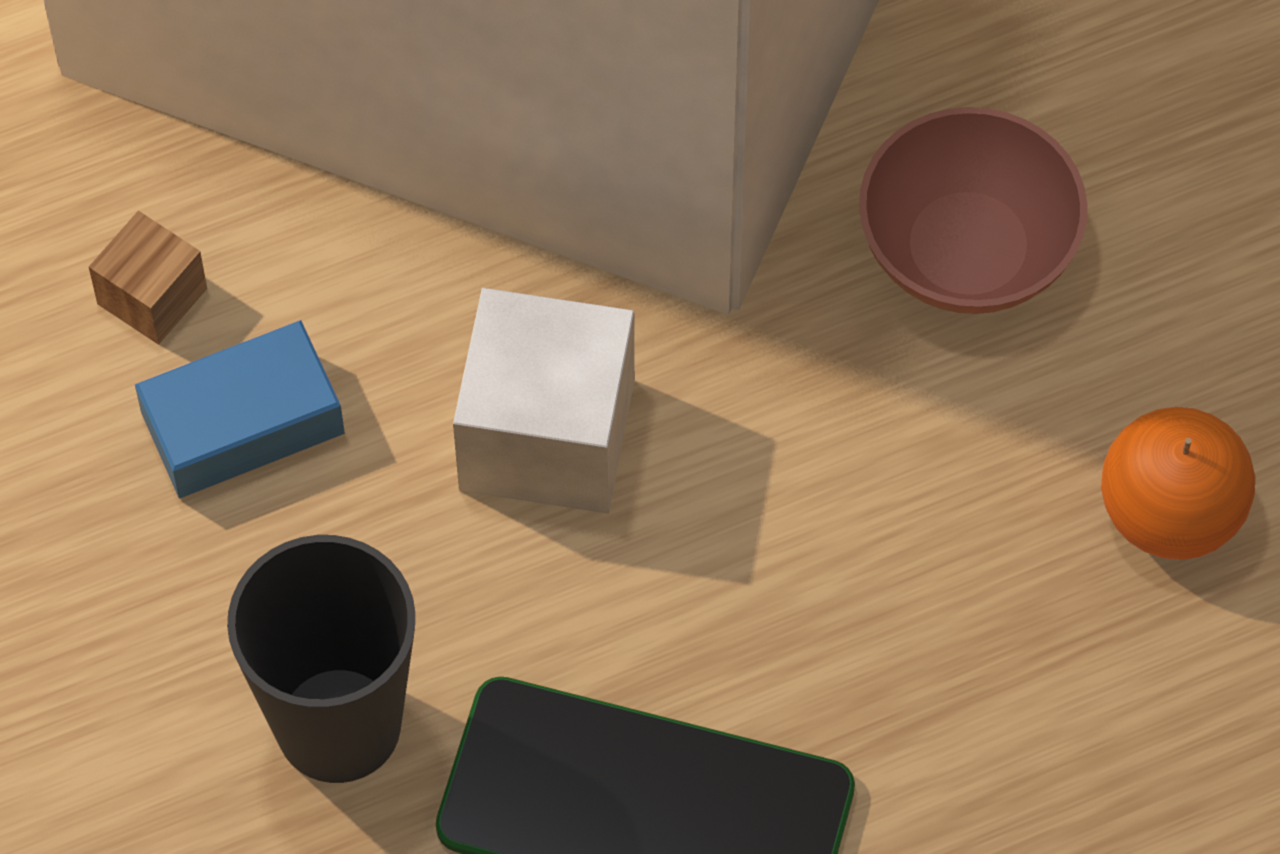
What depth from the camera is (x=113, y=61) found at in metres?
1.887

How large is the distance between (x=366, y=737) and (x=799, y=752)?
0.173 metres

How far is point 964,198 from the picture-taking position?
1.886 meters

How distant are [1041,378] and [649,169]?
19.3 centimetres

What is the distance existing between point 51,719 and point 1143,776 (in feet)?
1.417

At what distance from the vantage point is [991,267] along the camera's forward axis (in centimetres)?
187.1

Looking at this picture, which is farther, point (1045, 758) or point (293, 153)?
point (293, 153)

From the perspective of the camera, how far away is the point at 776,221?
187.9cm

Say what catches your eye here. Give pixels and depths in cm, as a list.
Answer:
- block [544, 400]: 177.9 cm
- bowl [972, 209]: 188.3 cm

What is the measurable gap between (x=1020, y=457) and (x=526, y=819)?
0.256m

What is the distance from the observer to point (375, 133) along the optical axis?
6.070 ft

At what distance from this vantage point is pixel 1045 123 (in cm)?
190.6

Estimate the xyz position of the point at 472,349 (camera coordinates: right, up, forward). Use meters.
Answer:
(-0.066, 0.031, 1.790)

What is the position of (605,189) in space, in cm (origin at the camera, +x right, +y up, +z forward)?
(-1.4, 9.6, 181.3)

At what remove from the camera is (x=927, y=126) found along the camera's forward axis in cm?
186.8

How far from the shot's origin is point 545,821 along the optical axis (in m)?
1.758

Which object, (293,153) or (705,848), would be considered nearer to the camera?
(705,848)
